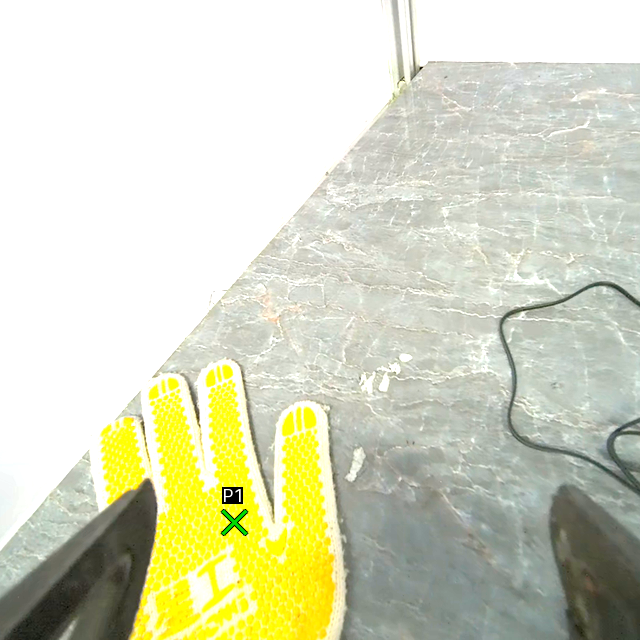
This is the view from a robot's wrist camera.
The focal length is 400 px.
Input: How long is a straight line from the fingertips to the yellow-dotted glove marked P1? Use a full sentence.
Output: Right now, the yellow-dotted glove marked P1 is 145 mm from the gripper tips.
